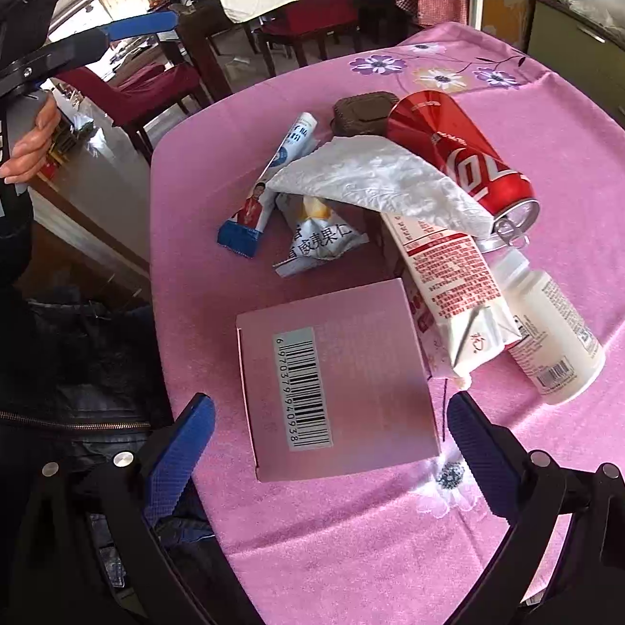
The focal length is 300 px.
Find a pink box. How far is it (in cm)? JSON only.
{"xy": [336, 389], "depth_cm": 11.6}
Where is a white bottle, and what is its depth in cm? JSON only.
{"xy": [558, 352], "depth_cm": 11.3}
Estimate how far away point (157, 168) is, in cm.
27.3
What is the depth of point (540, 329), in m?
0.12
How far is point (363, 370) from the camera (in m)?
0.12
